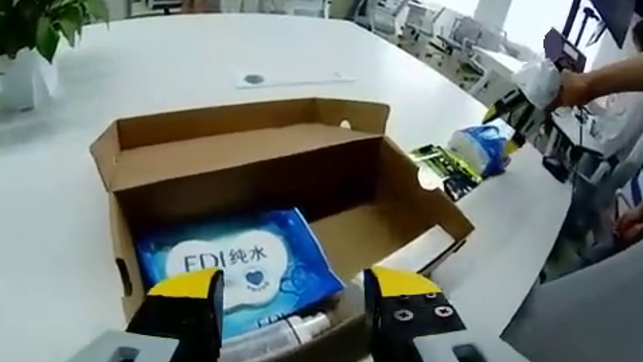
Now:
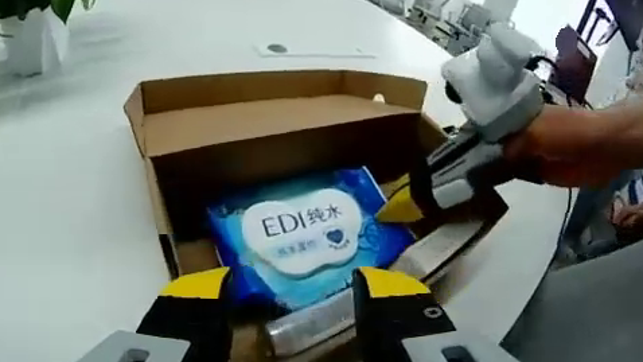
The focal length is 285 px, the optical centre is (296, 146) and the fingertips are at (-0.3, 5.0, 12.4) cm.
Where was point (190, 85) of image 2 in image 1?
[164, 121]
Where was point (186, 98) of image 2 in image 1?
[160, 134]
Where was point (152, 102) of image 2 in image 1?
[128, 139]
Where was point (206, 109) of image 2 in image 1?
[178, 143]
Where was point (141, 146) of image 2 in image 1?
[107, 181]
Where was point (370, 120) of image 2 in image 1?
[334, 147]
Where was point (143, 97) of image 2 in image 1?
[119, 134]
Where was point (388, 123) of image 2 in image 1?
[350, 149]
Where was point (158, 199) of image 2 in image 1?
[117, 231]
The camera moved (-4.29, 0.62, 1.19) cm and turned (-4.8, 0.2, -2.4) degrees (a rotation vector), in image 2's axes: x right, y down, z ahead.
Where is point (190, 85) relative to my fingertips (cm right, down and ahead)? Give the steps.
In image 1: (164, 121)
Lens distortion: too large to triangulate
Depth: about 31.8 cm
Right of the camera: about -12.6 cm
Down from the camera: about -7.2 cm
From the fingertips = (right, down, depth) - fingertips = (-12.6, -7.2, 31.8) - (-0.3, 5.0, 12.4) = (-12.3, -12.2, 19.4) cm
Between the fingers? no
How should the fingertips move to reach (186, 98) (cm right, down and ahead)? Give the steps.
In image 1: (160, 134)
Lens distortion: too large to triangulate
Depth: about 32.0 cm
Right of the camera: about -13.1 cm
Down from the camera: about -5.7 cm
From the fingertips = (right, down, depth) - fingertips = (-13.1, -5.7, 32.0) - (-0.3, 5.0, 12.4) = (-12.8, -10.7, 19.6) cm
Between the fingers? no
